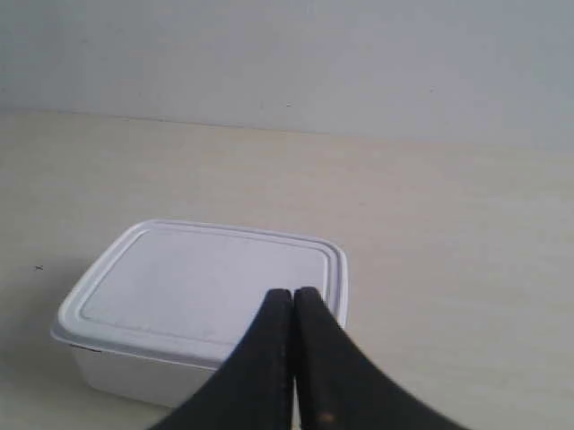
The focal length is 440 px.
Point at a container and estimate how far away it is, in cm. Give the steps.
Pixel: (168, 300)
Edges: (74, 354), (316, 238)
Span in the image = sqrt((316 - 74)^2 + (354 - 238)^2) = 268 px
Actual span: about 18.6 cm
Depth = focal length * actual span / span in the image = 440 * 18.6 / 268 = 30.5 cm
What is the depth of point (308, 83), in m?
0.67
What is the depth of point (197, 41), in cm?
65.9
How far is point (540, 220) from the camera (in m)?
0.51
